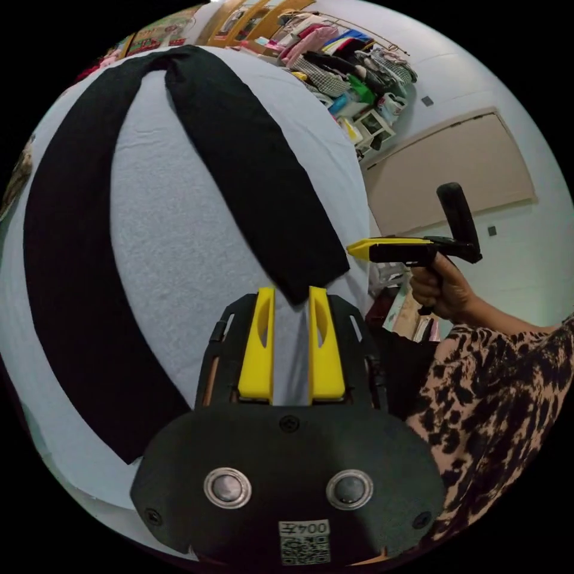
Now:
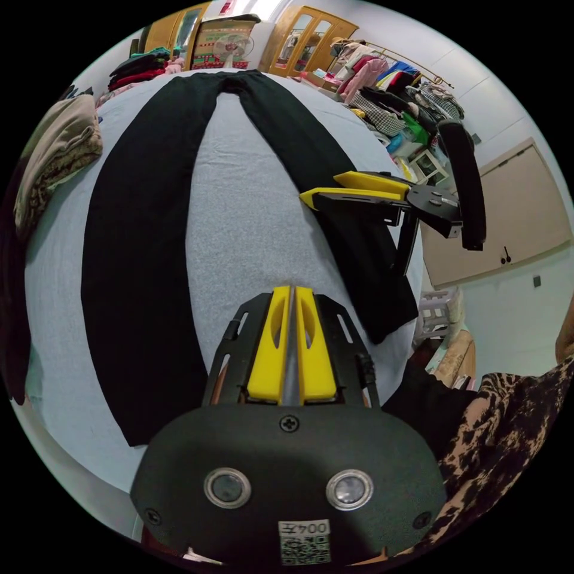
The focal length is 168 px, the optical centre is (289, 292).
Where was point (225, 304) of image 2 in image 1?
[162, 293]
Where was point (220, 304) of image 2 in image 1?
[157, 295]
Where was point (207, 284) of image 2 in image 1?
[140, 276]
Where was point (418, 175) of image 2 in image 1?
[363, 133]
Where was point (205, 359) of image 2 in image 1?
[158, 356]
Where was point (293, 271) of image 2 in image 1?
[228, 241]
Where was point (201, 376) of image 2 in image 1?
[159, 375]
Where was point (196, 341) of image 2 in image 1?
[143, 339]
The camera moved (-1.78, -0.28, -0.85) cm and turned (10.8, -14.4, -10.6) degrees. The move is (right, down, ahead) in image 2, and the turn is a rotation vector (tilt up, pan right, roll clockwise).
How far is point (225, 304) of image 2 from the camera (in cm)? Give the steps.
In image 1: (162, 293)
Lens distortion: too large to triangulate
Depth by eye ≈ 16.4 cm
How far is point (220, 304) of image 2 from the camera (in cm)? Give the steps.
In image 1: (157, 295)
Lens distortion: too large to triangulate
Depth by eye ≈ 16.2 cm
